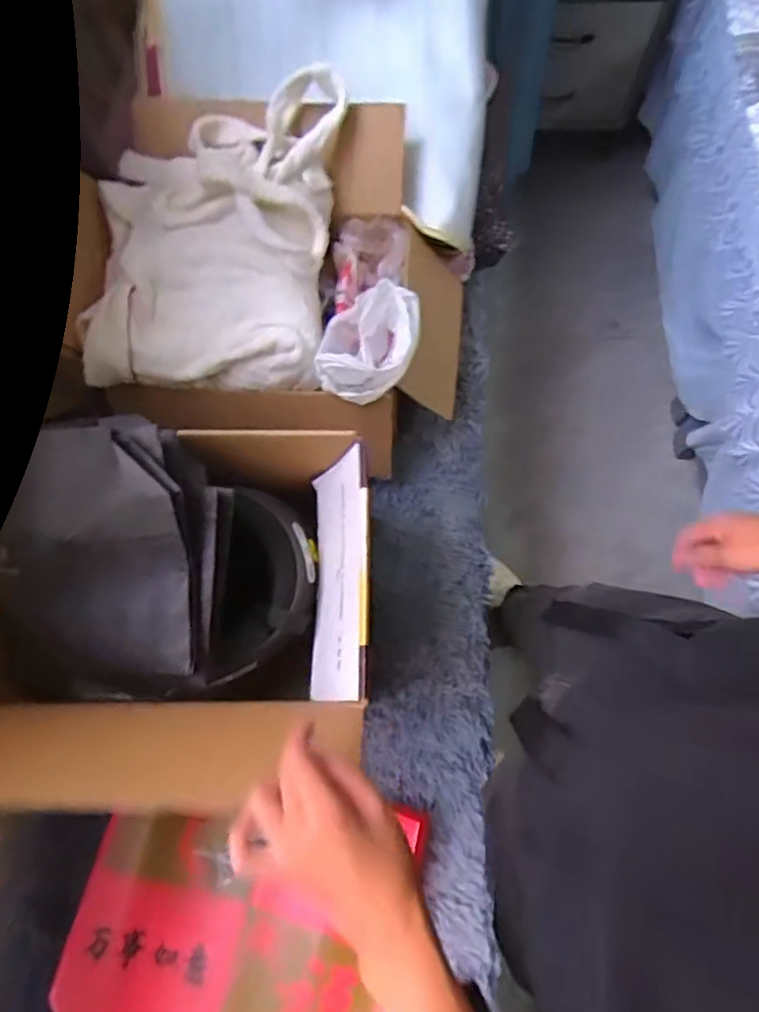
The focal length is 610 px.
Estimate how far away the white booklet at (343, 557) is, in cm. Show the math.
Edges: (341, 457), (338, 703)
True span ≈ 26.5 cm
Apparent span = √((341 - 338)² + (703 - 457)²) = 246 px
Depth = focal length × true span / apparent span = 610 × 26.5 / 246 = 65.7 cm
